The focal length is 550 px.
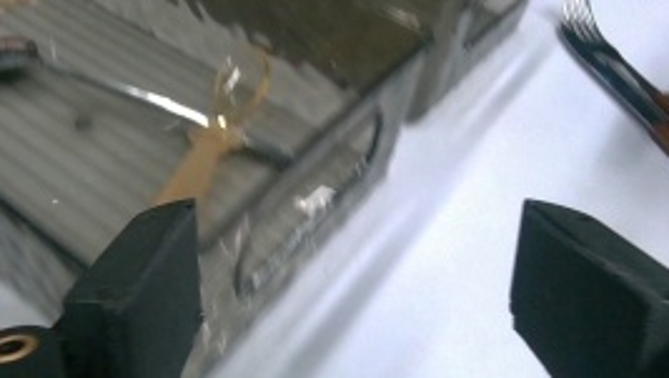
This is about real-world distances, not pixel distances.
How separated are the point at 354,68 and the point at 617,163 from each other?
0.158 m

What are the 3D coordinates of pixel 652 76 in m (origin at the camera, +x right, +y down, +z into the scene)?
(0.203, -0.072, 0.359)

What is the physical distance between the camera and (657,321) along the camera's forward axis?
2.65 inches

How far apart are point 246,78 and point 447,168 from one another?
0.377 feet

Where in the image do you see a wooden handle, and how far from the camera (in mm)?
(196,166), 249 mm

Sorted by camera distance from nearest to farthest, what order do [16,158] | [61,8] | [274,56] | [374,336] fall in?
[374,336]
[16,158]
[274,56]
[61,8]

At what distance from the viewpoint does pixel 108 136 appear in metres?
0.253

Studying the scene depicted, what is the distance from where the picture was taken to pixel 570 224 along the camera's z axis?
0.089m

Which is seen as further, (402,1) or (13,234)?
(402,1)

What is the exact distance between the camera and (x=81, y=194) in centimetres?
22.9

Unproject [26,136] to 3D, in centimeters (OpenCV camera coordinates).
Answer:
(-14.3, -2.4, 24.6)

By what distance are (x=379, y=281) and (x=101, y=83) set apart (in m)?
0.174

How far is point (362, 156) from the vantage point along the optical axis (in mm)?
219

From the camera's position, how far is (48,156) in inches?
9.44

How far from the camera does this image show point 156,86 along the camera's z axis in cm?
28.1

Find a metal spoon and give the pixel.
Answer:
[8,56]

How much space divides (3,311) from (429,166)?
0.196 meters

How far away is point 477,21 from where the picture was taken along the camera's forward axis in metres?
0.276

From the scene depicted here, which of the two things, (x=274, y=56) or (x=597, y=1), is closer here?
(x=274, y=56)
